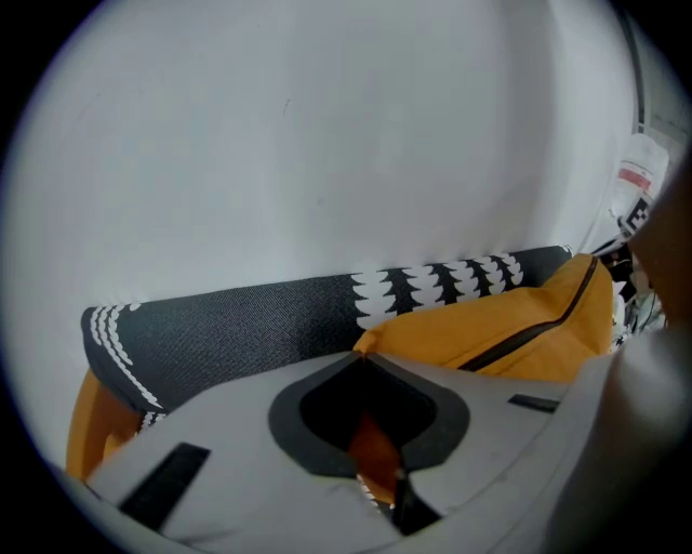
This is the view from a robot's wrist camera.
Input: Can you estimate how far point 250,253 is from point 400,177, in millimetres? No need to be exact. Don't use digits.
Output: One hundred sixty-two millimetres.
Input: Can you estimate how far point 391,254 is from point 253,202, in millimetres? No need to be exact. Don't use digits.
Output: One hundred forty-eight millimetres.
Input: Can you estimate how far point 282,259 is from point 249,259, in millimetres? No need to be exact. Don't use digits.
Output: Thirty-four millimetres.
